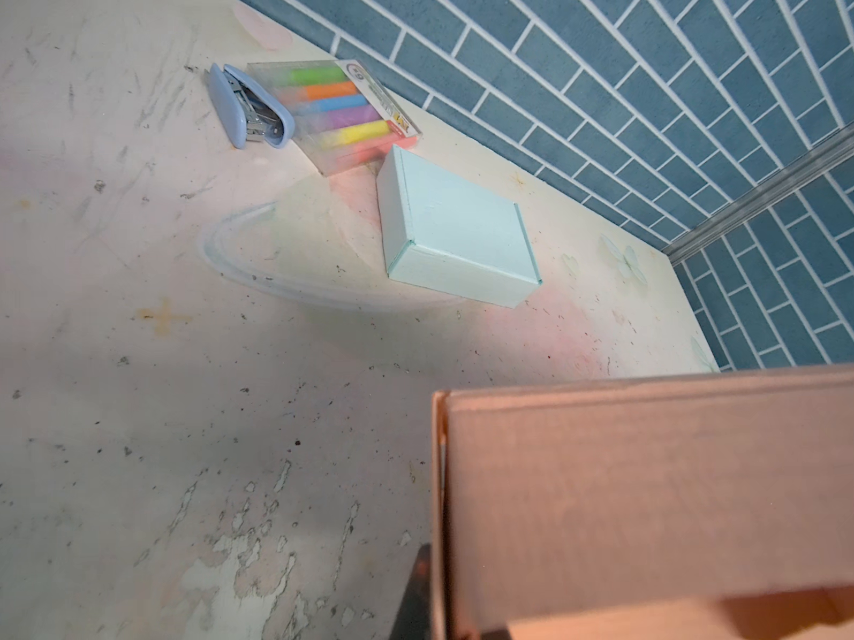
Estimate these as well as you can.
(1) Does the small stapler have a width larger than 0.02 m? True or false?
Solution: True
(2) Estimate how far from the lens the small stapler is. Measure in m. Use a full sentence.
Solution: The camera sees the small stapler at a depth of 0.272 m.
